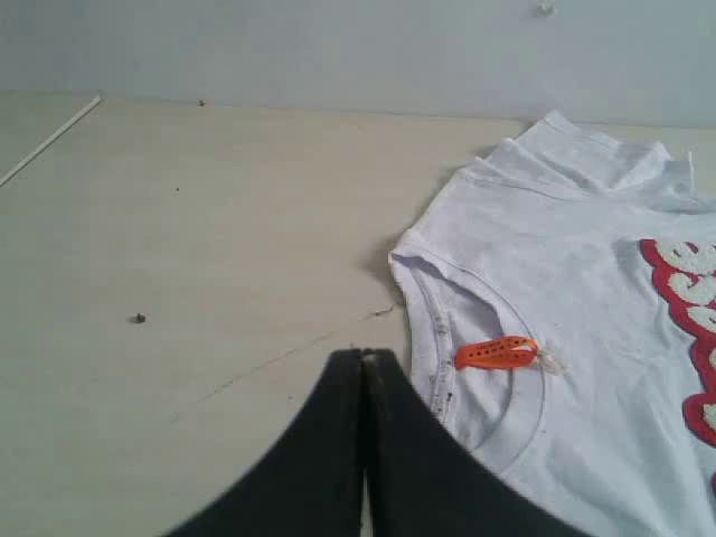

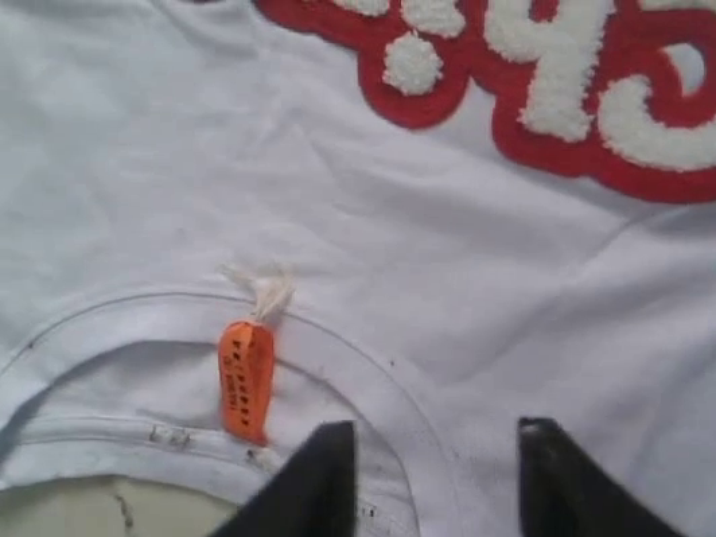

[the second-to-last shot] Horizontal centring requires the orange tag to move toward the left.
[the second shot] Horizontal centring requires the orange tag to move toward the right.
